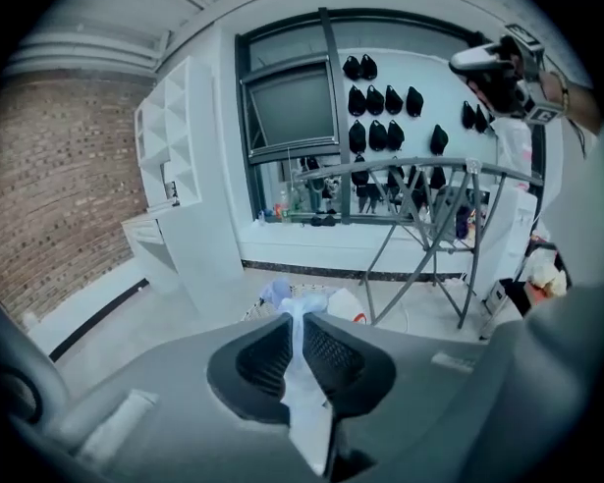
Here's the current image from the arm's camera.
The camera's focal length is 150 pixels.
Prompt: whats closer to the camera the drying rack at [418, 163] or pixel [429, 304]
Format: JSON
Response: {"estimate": "drying rack at [418, 163]"}

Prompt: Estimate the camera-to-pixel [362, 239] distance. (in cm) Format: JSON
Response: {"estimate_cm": 113.7}

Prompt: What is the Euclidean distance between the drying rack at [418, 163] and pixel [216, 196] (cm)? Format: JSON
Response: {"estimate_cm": 123.6}

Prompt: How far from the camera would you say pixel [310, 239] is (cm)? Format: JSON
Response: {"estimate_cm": 121.9}

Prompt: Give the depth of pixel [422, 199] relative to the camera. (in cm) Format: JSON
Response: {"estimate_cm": 107.7}

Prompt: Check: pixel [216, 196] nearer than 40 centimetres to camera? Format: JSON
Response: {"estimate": false}

